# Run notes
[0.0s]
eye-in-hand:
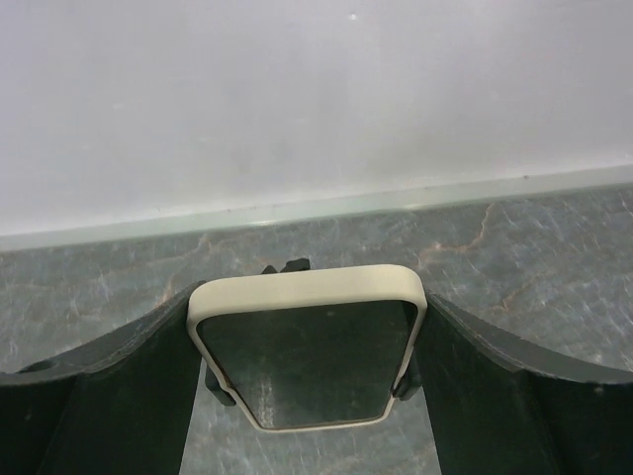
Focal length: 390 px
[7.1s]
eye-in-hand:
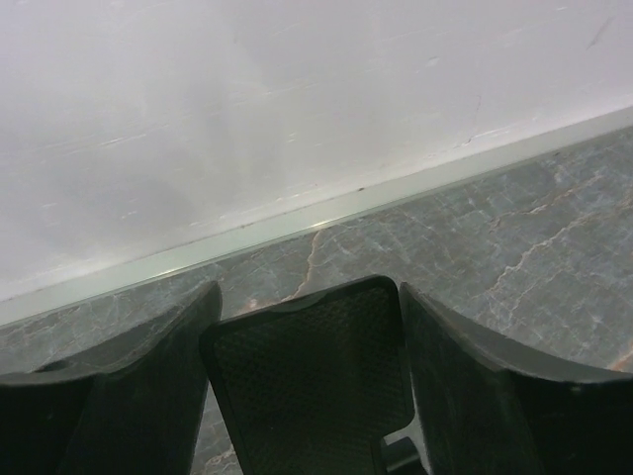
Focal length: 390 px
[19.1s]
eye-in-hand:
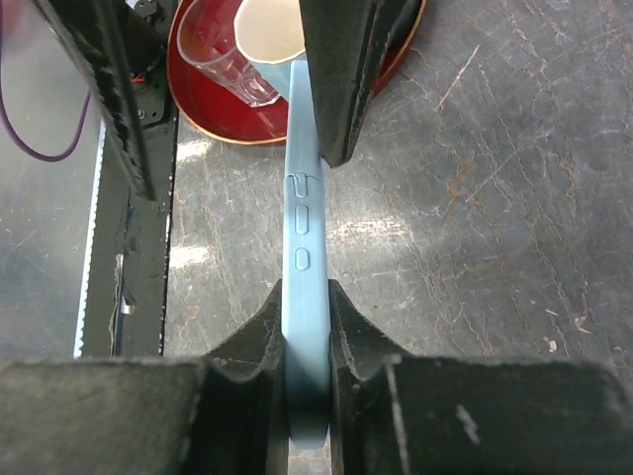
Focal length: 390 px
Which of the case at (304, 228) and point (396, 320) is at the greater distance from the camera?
point (396, 320)
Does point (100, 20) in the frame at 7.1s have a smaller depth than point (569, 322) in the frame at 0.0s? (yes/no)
yes
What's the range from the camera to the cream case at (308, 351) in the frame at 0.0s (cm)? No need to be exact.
13 cm
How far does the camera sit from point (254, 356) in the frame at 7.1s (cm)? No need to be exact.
12 cm
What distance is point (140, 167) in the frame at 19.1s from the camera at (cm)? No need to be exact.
10 cm
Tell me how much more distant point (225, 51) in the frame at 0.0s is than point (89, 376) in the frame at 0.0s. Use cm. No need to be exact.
21 cm
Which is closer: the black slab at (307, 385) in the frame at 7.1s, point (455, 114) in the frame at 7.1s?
the black slab at (307, 385) in the frame at 7.1s
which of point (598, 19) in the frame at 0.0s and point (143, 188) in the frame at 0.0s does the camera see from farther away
point (143, 188) in the frame at 0.0s
